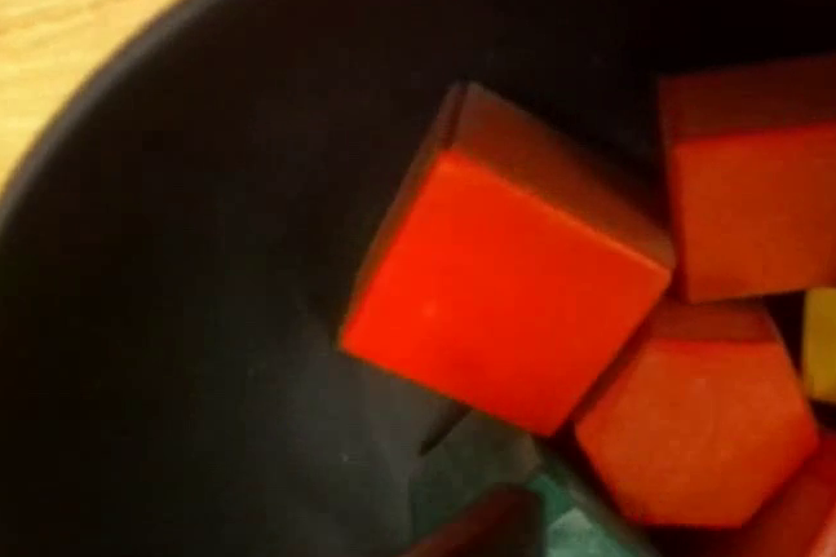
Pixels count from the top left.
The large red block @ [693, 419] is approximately 0.041 meters in width.
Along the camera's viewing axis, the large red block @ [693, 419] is 0.159 meters out.
